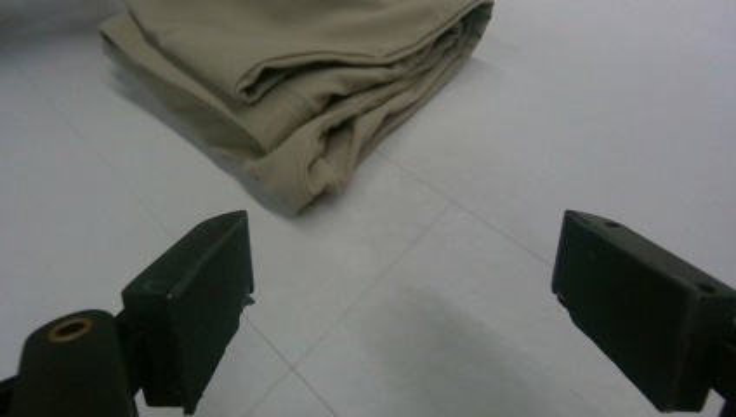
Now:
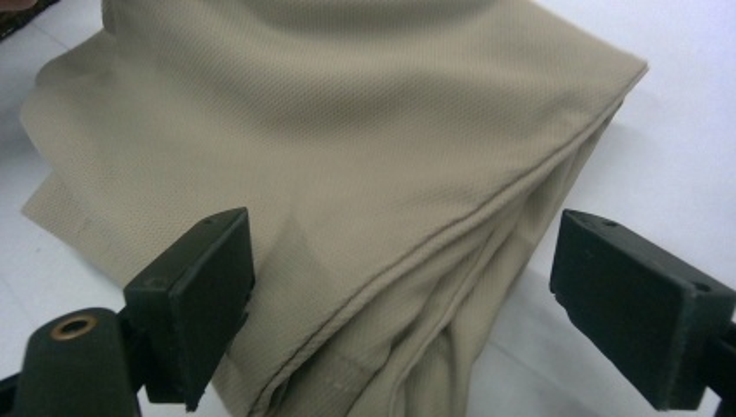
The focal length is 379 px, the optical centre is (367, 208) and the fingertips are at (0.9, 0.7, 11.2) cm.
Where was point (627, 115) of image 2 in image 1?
[484, 54]
